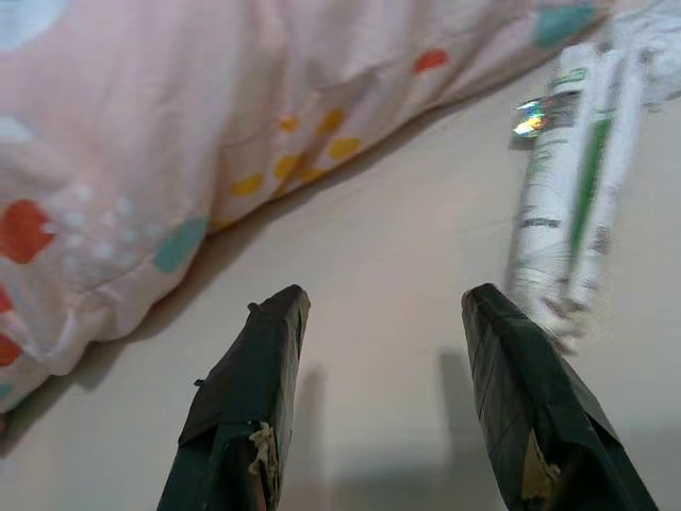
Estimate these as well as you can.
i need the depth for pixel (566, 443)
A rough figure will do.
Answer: 0.06 meters
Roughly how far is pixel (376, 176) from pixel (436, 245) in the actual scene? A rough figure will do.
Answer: 0.06 meters
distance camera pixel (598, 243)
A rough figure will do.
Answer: 0.15 meters
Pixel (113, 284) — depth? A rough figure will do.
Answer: 0.19 meters
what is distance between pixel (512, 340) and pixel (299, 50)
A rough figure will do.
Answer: 0.14 meters
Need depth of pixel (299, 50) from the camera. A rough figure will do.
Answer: 0.17 meters
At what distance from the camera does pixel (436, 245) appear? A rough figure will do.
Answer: 0.20 meters
